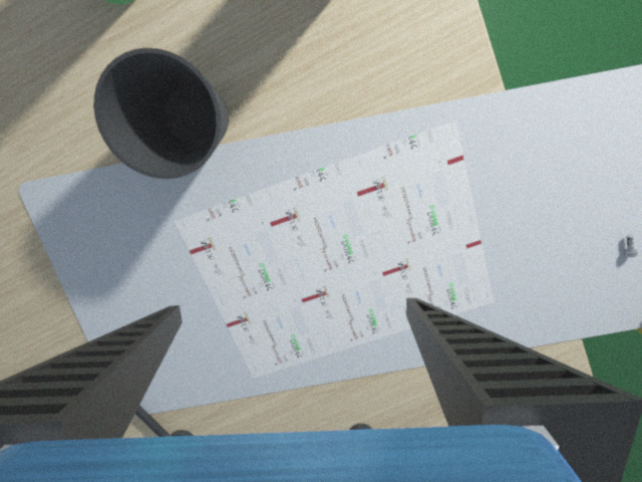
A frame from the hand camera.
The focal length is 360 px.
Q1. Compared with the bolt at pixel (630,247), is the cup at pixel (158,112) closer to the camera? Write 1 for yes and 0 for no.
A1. 1

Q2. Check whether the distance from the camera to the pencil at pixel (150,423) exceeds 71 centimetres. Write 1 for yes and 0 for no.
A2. 0

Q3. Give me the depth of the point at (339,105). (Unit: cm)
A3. about 34.2 centimetres

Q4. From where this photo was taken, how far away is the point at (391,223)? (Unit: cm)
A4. about 38.0 centimetres

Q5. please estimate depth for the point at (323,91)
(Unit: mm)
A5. about 337 millimetres

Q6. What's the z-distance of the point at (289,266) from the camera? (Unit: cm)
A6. about 39.1 centimetres

